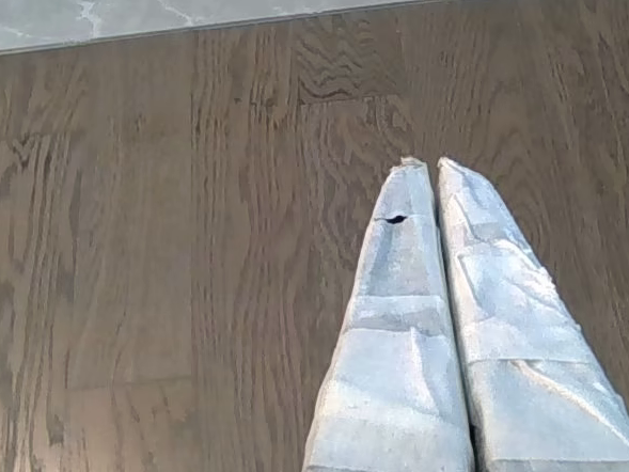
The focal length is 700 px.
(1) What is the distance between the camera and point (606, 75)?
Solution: Somewhere near 795 mm.
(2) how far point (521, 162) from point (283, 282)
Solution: It's about 296 mm.
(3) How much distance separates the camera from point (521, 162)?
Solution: It's roughly 763 mm from the lens.
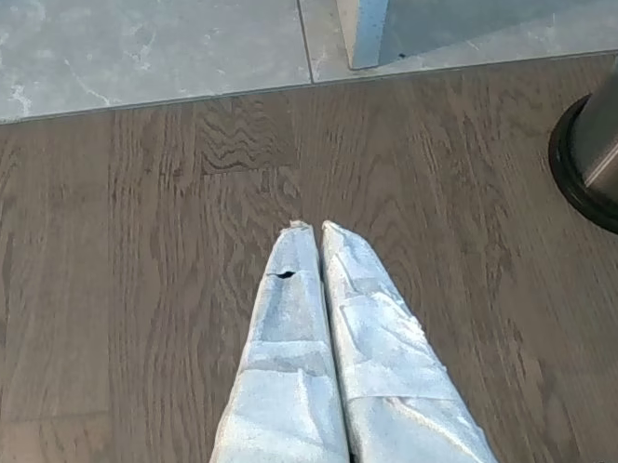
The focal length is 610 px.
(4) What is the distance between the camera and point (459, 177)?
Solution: Somewhere near 833 mm.
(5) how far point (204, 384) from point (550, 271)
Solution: It's about 445 mm.
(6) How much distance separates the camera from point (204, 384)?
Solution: It's roughly 687 mm from the lens.
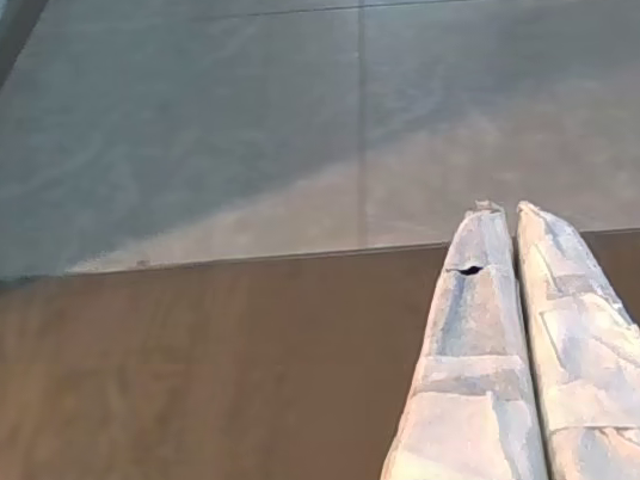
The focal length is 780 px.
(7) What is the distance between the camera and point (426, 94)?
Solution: Somewhere near 1235 mm.
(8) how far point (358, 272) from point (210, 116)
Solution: It's about 422 mm.
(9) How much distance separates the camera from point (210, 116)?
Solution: It's roughly 1262 mm from the lens.
